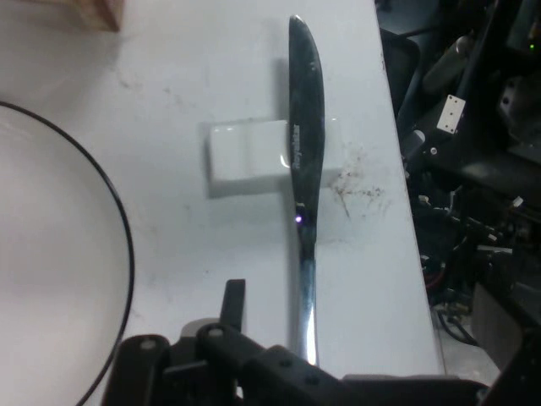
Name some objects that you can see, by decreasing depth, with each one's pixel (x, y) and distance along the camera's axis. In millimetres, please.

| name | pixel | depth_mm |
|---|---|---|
| white plate | [67, 255] | 271 |
| silver table knife | [306, 95] | 270 |

